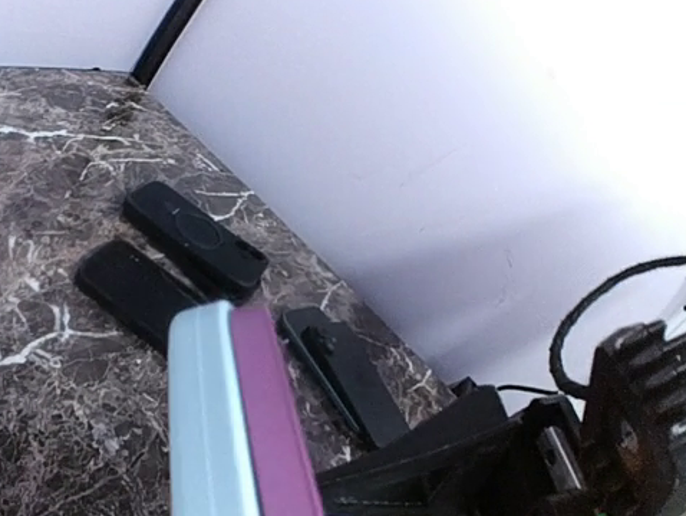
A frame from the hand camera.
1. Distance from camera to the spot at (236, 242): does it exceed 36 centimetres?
yes
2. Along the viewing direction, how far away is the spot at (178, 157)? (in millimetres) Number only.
602
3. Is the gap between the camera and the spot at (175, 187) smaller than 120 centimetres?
yes
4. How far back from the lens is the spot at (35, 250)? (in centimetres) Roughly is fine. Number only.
34
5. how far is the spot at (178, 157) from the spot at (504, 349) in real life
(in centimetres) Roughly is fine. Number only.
52
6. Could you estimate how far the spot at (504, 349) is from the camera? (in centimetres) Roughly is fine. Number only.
68
